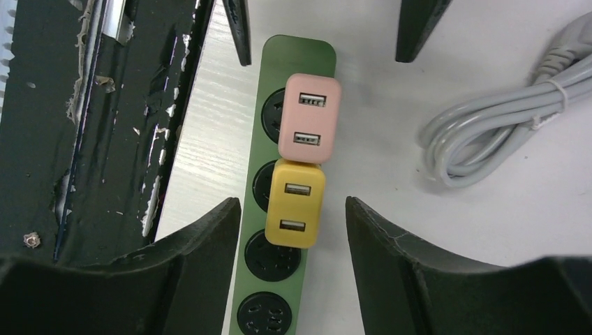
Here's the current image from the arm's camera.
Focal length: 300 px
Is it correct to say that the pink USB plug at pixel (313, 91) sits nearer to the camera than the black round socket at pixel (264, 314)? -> yes
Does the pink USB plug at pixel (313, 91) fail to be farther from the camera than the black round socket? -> yes
